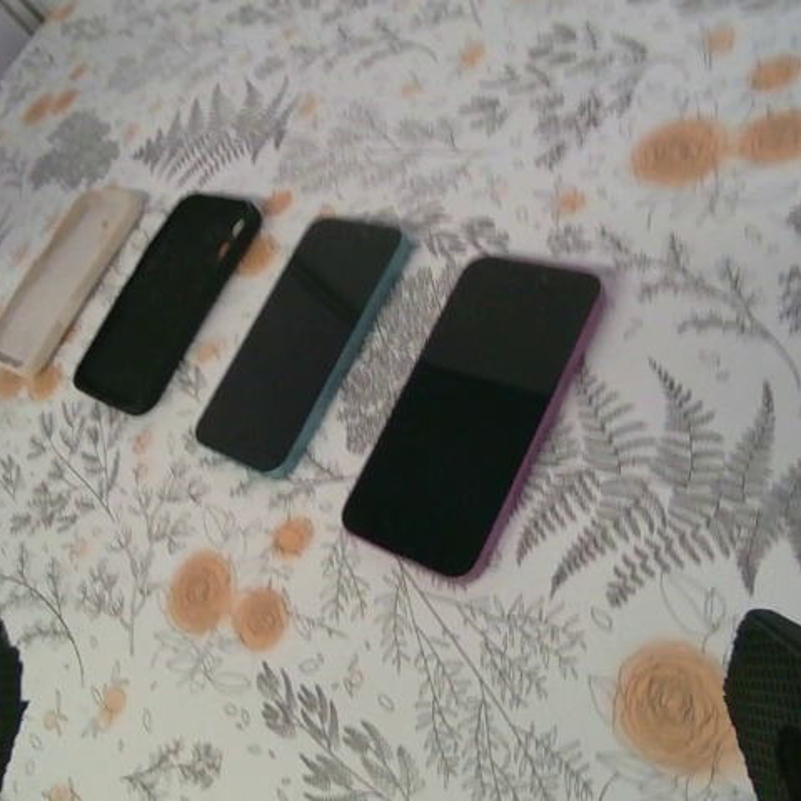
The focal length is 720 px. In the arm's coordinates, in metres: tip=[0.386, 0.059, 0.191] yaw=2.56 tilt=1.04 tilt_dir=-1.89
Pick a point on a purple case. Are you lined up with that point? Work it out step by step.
Purple case: at (476, 409)
Going straight down, the gripper lands at: (615, 764)
Offset right in the picture ≈ -0.034 m
Offset up in the picture ≈ 0.138 m
Picture right, in the arm's axes = (cos(yaw), sin(yaw)) = (cos(2.56), sin(2.56)) = (-0.836, 0.549)
Picture up, in the arm's axes = (-sin(yaw), cos(yaw)) = (-0.549, -0.836)
Move = offset right * picture right + offset up * picture up = -0.034 * (-0.836, 0.549) + 0.138 * (-0.549, -0.836) = (-0.047, -0.134) m
Target = tip + move = (0.386, 0.059) + (-0.047, -0.134) = (0.339, -0.075) m
Length of the move = sqrt((-0.047)^2 + (-0.134)^2) = 0.142 m
Lined up (within 0.02 m)? 0.142 >= 0.02, so no
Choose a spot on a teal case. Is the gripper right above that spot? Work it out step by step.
Teal case: at (302, 342)
Going straight down, the gripper lands at: (615, 764)
Offset right in the picture ≈ -0.123 m
Offset up in the picture ≈ 0.202 m
Picture right, in the arm's axes = (cos(yaw), sin(yaw)) = (cos(2.56), sin(2.56)) = (-0.836, 0.549)
Picture up, in the arm's axes = (-sin(yaw), cos(yaw)) = (-0.549, -0.836)
Move = offset right * picture right + offset up * picture up = -0.123 * (-0.836, 0.549) + 0.202 * (-0.549, -0.836) = (-0.008, -0.236) m
Target = tip + move = (0.386, 0.059) + (-0.008, -0.236) = (0.378, -0.177) m
Length of the move = sqrt((-0.008)^2 + (-0.236)^2) = 0.236 m
Lined up (within 0.02 m)? 0.236 >= 0.02, so no
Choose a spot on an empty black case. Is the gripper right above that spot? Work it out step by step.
Empty black case: at (171, 301)
Going straight down, the gripper lands at: (615, 764)
Offset right in the picture ≈ -0.224 m
Offset up in the picture ≈ 0.267 m
Picture right, in the arm's axes = (cos(yaw), sin(yaw)) = (cos(2.56), sin(2.56)) = (-0.836, 0.549)
Picture up, in the arm's axes = (-sin(yaw), cos(yaw)) = (-0.549, -0.836)
Move = offset right * picture right + offset up * picture up = -0.224 * (-0.836, 0.549) + 0.267 * (-0.549, -0.836) = (0.041, -0.346) m
Target = tip + move = (0.386, 0.059) + (0.041, -0.346) = (0.427, -0.287) m
Length of the move = sqrt(0.041^2 + (-0.346)^2) = 0.348 m
Lined up (within 0.02 m)? 0.348 >= 0.02, so no
